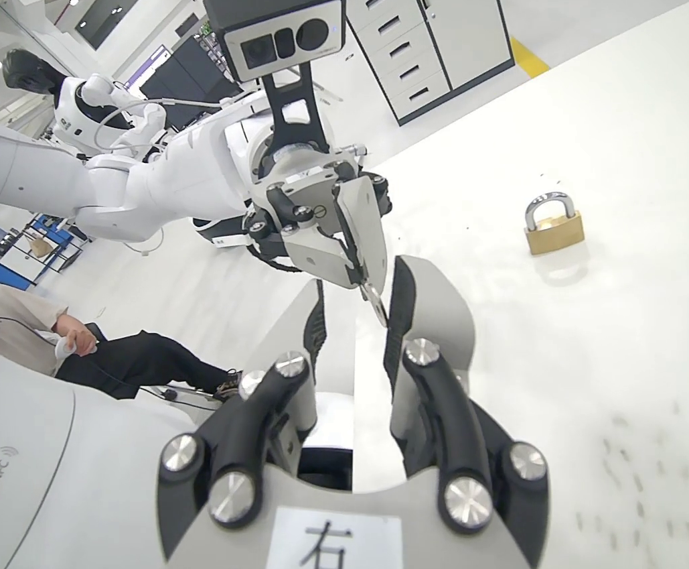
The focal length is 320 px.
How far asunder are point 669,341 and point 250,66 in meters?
0.31

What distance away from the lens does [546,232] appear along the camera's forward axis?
272 mm

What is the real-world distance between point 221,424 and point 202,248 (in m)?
3.14

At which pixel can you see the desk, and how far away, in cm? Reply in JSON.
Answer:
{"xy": [642, 317], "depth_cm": 21.7}

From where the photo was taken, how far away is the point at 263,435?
0.07 meters

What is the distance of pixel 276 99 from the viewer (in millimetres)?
208

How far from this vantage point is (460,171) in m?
0.42

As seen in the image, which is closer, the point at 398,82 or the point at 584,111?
the point at 584,111

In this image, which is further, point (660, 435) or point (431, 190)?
point (431, 190)

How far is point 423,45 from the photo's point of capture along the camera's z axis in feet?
5.85

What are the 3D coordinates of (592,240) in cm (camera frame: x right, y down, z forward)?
(21.3, -3.7, 26.9)

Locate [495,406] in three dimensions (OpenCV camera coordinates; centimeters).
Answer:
(11.5, 9.1, 24.0)

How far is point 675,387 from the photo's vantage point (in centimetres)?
18.5

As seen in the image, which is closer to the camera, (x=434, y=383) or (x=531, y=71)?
(x=434, y=383)

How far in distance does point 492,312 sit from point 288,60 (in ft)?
0.81

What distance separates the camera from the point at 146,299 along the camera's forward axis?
298.9cm

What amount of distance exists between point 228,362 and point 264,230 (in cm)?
176.8

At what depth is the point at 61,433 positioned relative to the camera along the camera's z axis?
269 millimetres

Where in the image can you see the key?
[377,303]

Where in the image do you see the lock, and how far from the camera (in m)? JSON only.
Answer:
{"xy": [554, 228], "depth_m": 0.268}
